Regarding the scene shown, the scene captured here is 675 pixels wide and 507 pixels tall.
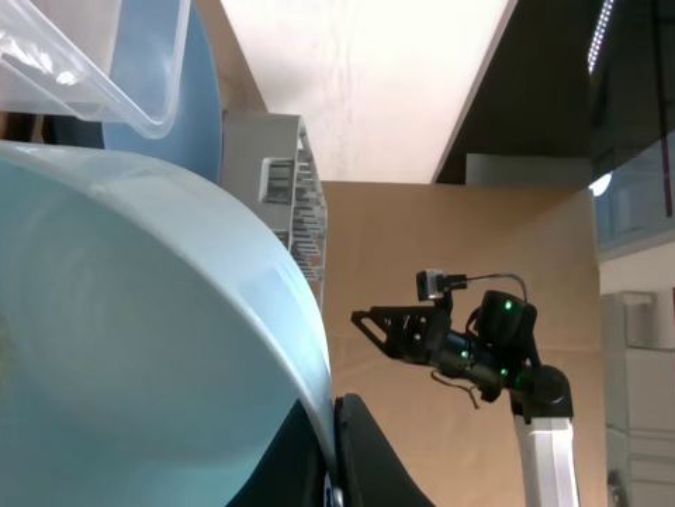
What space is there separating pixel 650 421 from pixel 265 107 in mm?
3155

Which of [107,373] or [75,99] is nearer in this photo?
[107,373]

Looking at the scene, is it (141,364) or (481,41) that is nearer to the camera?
(141,364)

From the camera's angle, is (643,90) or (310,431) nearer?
(310,431)

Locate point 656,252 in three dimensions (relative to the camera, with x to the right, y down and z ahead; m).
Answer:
(1.427, -0.003, 2.074)

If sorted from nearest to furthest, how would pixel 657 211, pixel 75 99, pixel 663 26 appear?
pixel 75 99 → pixel 663 26 → pixel 657 211

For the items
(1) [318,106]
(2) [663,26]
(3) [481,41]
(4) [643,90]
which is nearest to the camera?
(3) [481,41]

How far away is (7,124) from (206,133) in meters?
0.20

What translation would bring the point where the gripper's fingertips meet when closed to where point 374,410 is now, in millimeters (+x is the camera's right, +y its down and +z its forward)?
(93, 349, 1022)

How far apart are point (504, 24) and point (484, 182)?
1.988 ft

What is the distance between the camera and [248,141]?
59.7 cm

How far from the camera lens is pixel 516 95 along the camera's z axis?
85.3 cm

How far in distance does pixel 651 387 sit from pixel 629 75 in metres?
1.99

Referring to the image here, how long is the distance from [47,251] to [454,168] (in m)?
1.11

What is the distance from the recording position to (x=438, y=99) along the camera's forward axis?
79.6 cm

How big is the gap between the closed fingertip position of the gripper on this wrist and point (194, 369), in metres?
0.06

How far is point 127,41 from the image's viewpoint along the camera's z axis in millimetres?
219

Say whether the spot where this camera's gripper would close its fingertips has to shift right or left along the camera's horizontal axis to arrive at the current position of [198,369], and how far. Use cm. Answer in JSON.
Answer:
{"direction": "left", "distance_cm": 3.8}

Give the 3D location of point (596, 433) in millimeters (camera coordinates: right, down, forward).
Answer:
(602, 417, 1069)

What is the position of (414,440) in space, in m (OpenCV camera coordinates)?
(0.182, 0.447, 1.097)

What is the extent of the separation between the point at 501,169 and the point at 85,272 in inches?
47.06

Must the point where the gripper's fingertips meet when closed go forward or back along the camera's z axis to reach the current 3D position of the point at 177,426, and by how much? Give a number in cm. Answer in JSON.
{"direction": "forward", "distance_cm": 4.7}

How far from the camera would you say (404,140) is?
3.147ft

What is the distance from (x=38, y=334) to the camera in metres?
0.13

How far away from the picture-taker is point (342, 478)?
6.9 centimetres

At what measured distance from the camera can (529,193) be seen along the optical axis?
1176mm

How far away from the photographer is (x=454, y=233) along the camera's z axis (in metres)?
1.17
